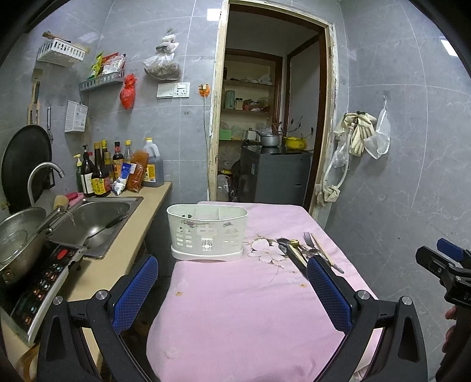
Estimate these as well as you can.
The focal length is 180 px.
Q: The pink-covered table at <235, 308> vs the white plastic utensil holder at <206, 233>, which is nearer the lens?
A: the pink-covered table
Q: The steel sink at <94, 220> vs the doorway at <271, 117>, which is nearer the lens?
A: the steel sink
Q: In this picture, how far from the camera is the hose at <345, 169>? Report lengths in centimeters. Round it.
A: 93 centimeters
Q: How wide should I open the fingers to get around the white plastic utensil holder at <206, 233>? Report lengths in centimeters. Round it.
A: 18 centimeters
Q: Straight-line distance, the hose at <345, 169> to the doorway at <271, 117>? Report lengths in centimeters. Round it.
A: 143 centimeters
